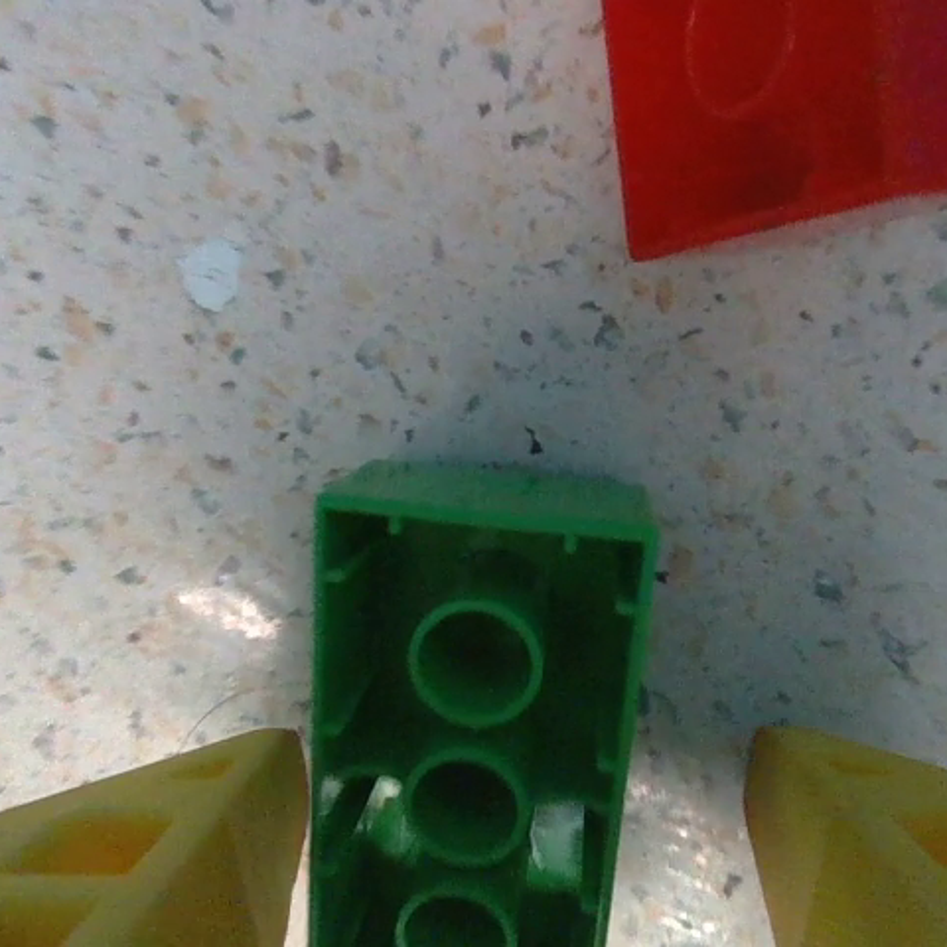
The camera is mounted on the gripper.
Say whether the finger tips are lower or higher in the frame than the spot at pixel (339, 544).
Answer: Lower.
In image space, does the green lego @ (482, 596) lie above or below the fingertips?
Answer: Above.
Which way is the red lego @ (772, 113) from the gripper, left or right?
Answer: Right.
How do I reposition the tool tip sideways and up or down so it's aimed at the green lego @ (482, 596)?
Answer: Left 0.4 cm, then up 3.0 cm.
